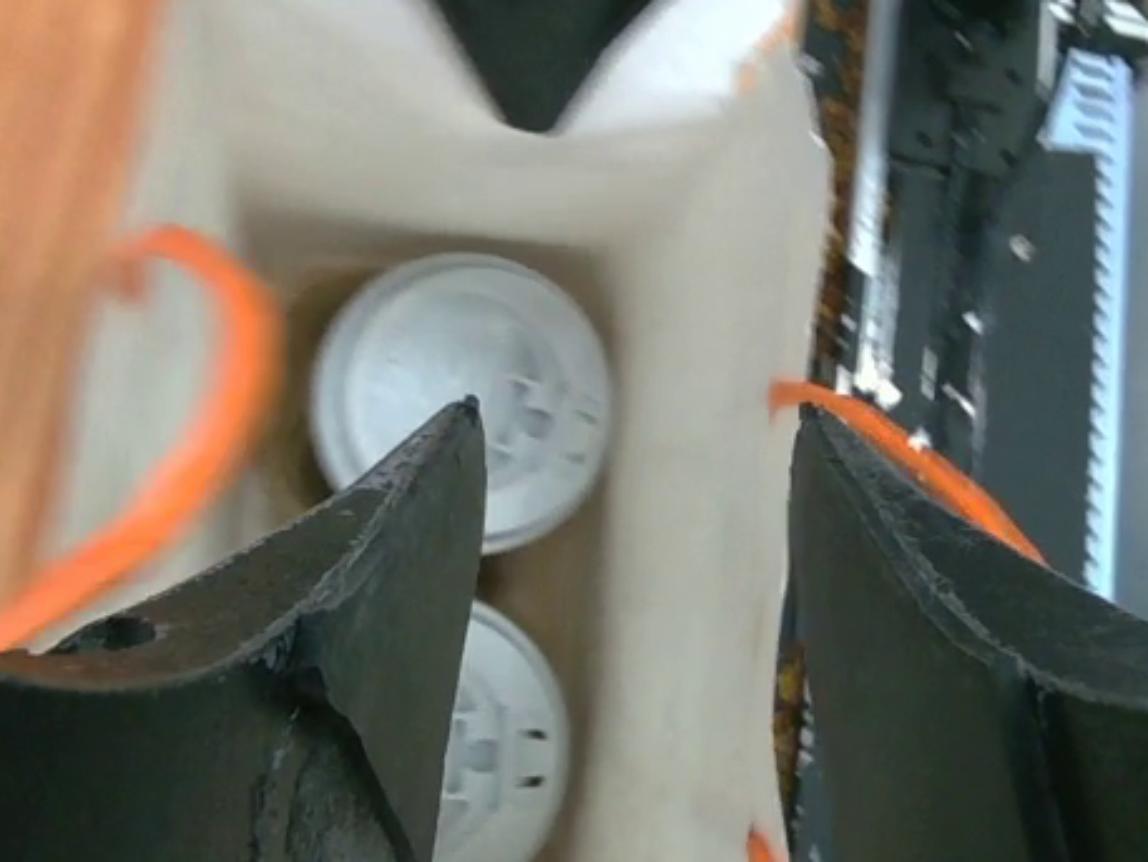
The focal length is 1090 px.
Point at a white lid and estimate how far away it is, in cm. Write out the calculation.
Position in the image: (460, 325)
Opposite edges: (330, 332), (602, 452)
Apparent span = √((602 − 330)² + (452 − 332)²) = 297 px
Physical span ≈ 8.4 cm
Distance = focal length × physical span / apparent span = 1090 × 8.4 / 297 = 30.8 cm
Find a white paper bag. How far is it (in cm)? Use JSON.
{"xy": [609, 202], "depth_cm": 26.7}
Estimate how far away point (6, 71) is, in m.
0.437
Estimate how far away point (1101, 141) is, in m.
0.510
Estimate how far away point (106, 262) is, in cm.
42.8
